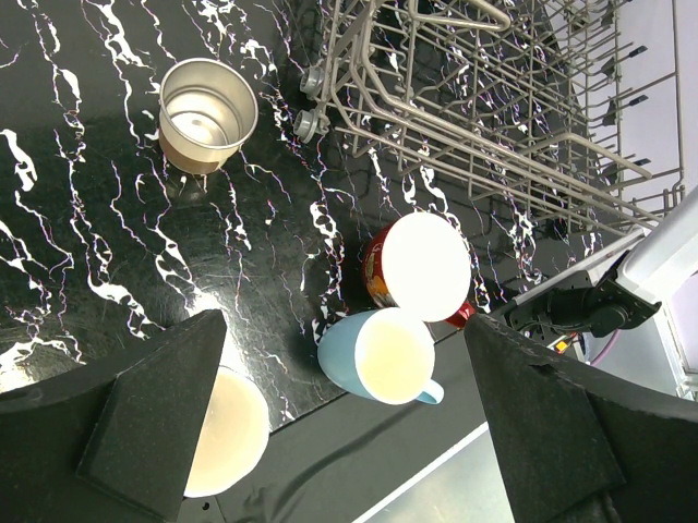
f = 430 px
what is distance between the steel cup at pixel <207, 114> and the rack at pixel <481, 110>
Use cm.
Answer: ~40.4 centimetres
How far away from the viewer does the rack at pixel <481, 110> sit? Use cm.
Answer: ~62.0 centimetres
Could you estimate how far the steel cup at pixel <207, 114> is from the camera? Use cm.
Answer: ~39.9 centimetres
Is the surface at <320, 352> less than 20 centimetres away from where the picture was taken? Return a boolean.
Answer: false
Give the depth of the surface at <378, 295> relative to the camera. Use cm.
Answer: ~42.0 centimetres
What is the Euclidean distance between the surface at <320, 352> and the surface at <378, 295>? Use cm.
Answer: ~8.5 centimetres
